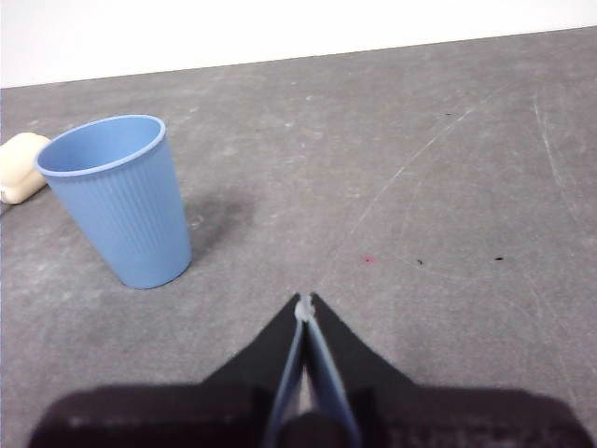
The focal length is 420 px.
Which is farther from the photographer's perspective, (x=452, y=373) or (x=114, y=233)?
(x=114, y=233)

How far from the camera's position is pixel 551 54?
57.7 cm

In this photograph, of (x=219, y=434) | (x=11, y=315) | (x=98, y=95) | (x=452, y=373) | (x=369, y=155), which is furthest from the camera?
(x=98, y=95)

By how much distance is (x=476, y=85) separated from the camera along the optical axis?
52.5 cm

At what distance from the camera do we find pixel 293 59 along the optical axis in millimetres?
720

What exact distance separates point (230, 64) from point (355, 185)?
0.47m

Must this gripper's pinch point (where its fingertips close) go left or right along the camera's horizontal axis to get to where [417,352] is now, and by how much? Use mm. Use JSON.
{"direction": "right", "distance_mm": 63}

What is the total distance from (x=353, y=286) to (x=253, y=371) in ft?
0.68

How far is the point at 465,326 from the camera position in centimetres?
24.9

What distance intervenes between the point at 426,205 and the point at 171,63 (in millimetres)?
588

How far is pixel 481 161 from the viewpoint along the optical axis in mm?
387

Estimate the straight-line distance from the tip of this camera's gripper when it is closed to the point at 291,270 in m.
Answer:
0.17

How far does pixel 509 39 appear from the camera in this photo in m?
0.65

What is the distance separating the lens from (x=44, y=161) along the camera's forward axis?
0.27 metres

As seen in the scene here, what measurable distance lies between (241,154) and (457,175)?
0.23 metres

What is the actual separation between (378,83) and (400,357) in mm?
435

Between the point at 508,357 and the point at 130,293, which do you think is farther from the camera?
the point at 130,293

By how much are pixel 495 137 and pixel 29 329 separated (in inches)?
16.89

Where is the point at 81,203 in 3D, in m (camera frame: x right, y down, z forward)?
(-0.135, -0.011, 0.254)

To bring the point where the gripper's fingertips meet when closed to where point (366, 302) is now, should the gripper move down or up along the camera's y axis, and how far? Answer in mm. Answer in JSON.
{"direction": "down", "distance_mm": 26}

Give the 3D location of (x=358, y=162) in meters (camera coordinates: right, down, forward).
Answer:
(0.052, -0.059, 0.417)

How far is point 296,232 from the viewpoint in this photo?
342 mm

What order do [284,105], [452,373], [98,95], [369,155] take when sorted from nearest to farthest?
[452,373] < [369,155] < [284,105] < [98,95]

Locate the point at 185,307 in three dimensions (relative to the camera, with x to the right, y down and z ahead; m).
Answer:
(-0.084, 0.059, 0.293)

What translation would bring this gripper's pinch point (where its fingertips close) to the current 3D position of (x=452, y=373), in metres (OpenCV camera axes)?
(0.079, 0.055, 0.093)

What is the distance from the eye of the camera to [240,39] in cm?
71.2

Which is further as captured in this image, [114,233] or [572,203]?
[572,203]
